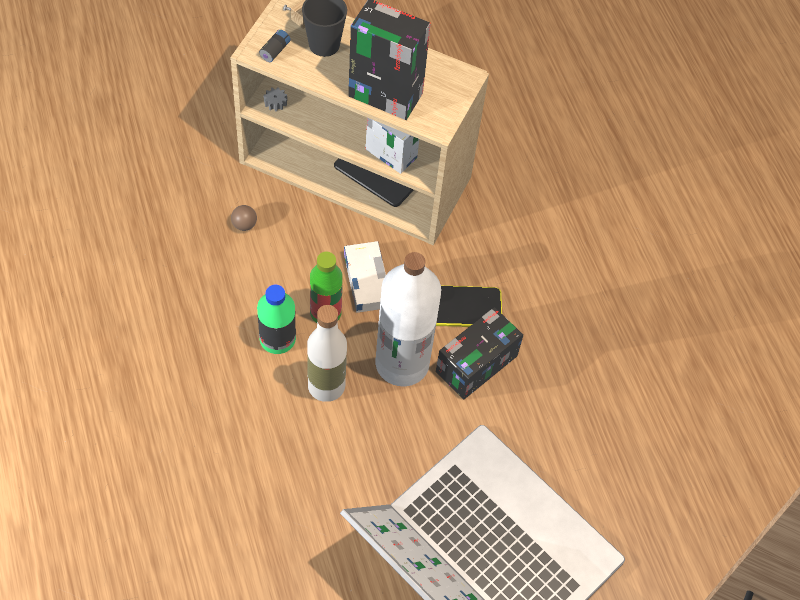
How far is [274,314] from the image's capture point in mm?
2029

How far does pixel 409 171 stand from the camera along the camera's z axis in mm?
2143

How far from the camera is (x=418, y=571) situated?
182.0 centimetres

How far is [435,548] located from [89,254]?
30.14 inches

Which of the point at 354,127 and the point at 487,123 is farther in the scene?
the point at 487,123

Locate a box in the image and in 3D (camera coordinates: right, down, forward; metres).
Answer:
(365, 274), at (-0.057, -0.042, 2.178)

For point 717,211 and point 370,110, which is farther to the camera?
point 717,211

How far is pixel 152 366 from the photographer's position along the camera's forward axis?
210.2 centimetres

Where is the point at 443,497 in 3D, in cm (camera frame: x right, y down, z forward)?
(6.6, 30.1, 200.3)

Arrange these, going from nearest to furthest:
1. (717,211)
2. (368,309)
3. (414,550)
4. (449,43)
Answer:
(414,550) < (368,309) < (717,211) < (449,43)

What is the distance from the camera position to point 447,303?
2181mm

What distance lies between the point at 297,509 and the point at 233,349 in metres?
0.295

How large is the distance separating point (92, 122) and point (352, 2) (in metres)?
0.552

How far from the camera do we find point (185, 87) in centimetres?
238.9

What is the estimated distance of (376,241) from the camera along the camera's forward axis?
7.260 feet

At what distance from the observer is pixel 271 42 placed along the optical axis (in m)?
2.055

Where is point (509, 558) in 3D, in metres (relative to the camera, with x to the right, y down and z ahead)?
(0.163, 0.386, 1.960)

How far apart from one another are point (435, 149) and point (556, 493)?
1.952 ft
